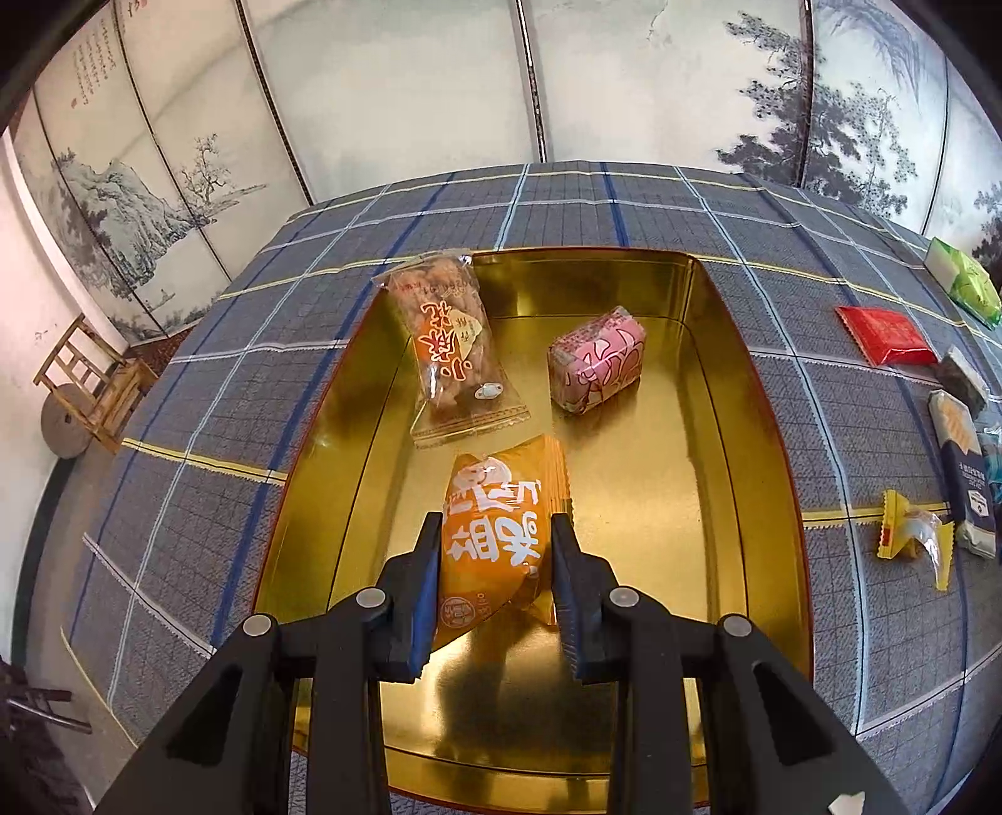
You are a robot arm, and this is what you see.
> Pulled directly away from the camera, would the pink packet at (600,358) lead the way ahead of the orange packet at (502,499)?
Yes
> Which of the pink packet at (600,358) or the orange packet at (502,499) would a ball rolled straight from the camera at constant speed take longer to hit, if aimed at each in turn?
The pink packet
